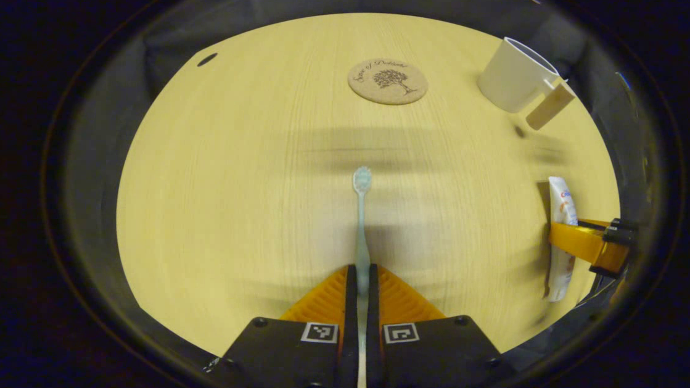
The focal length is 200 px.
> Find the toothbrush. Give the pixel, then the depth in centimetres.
column 361, row 221, 15.7 centimeters
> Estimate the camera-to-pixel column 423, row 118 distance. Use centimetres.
17.9
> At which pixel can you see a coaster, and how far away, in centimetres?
column 388, row 81, 19.4 centimeters
